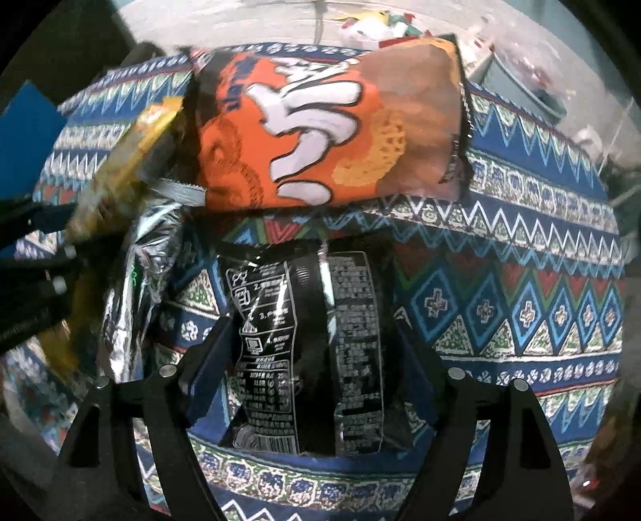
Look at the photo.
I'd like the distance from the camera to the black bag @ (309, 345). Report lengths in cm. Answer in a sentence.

Along the camera's viewing axis, the black bag @ (309, 345) is 9.2 cm out.

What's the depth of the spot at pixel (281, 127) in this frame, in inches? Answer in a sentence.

From the lens, the spot at pixel (281, 127) is about 3.2 in away.

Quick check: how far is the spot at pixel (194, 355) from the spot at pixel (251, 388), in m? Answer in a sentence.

Measured in 3D, the distance from the spot at pixel (194, 355) to the spot at pixel (251, 388) is 0.029 m.

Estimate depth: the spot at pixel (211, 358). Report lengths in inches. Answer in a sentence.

Measured from the camera, the spot at pixel (211, 358) is 3.1 in away.

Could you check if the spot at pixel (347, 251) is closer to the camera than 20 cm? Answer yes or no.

Yes.

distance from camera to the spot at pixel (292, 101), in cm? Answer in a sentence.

Along the camera's viewing axis, the spot at pixel (292, 101) is 7.6 cm out.

